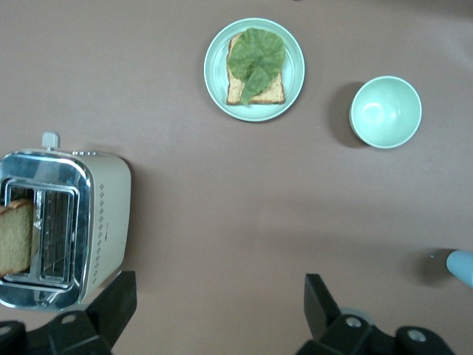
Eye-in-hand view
Input: So between the green bowl @ (386, 106) and the plate @ (216, 77), which one is the smaller item in reality?
Output: The green bowl.
Input: Going by the photo, to move the toaster to where the plate @ (216, 77) is, would you go right or left?
Output: Right.
Input: In the image, should the green bowl @ (386, 106) move up or down to reach the toaster?
Output: Down.
Input: If the plate @ (216, 77) were slid to the toaster, which way would it move in the image, down or up?
Output: Down.
